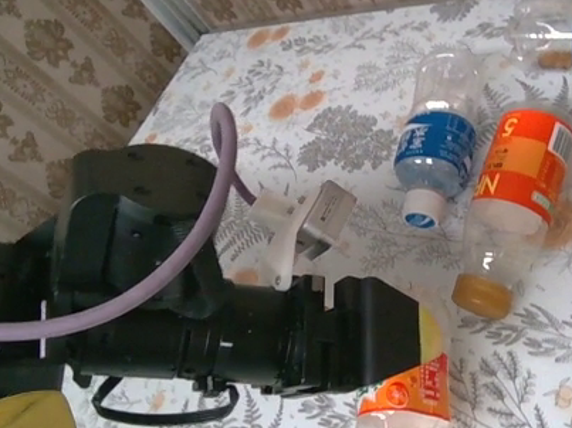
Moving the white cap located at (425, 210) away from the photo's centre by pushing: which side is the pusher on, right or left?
left
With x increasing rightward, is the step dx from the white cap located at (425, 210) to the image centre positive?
no
